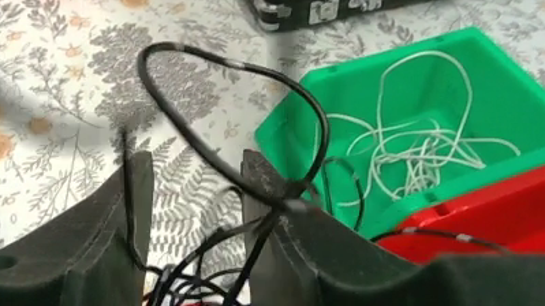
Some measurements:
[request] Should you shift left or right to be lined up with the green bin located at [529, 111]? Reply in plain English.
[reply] Hmm, right.
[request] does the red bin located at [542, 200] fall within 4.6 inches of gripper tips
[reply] No.
